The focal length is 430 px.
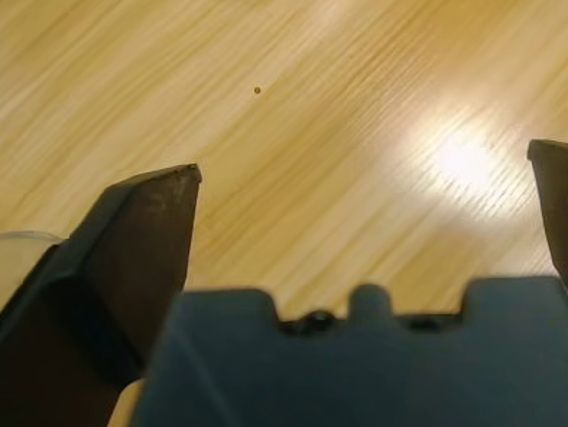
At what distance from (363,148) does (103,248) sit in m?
0.189

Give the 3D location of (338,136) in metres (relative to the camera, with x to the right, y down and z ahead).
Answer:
(0.032, -0.046, 0.252)

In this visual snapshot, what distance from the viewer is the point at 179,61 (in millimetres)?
260

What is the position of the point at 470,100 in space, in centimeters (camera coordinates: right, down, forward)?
(11.4, -7.0, 24.8)

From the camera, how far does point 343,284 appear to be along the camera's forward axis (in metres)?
0.246

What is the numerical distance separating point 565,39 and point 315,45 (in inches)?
6.35

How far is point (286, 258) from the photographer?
250 millimetres

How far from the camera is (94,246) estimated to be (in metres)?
0.084

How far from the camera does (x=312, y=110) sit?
0.254 metres

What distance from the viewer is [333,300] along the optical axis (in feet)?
0.809

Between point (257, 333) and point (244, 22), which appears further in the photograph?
point (244, 22)

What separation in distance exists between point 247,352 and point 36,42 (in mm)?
276

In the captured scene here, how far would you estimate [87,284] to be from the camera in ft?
0.265

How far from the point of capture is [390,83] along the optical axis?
0.252 m

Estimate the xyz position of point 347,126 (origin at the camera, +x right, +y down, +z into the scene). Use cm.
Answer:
(3.8, -5.2, 25.2)

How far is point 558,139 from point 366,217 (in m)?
0.132

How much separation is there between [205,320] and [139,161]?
0.217 meters

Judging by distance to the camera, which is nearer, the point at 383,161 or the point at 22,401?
the point at 22,401

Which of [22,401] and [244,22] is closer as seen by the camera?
[22,401]

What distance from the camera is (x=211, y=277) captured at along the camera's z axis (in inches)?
9.91

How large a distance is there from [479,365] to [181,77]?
24.8 centimetres
